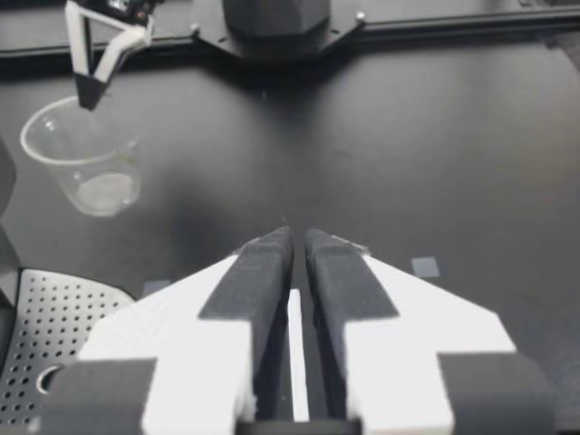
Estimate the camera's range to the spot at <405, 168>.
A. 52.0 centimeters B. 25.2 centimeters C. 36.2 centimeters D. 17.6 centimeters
A
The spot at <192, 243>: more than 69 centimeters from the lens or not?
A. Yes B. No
B
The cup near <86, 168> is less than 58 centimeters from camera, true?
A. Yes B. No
A
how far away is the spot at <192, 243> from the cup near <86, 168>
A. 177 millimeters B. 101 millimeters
B
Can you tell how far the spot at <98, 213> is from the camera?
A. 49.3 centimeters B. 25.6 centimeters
A
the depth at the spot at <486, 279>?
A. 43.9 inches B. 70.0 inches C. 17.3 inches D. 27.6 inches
C
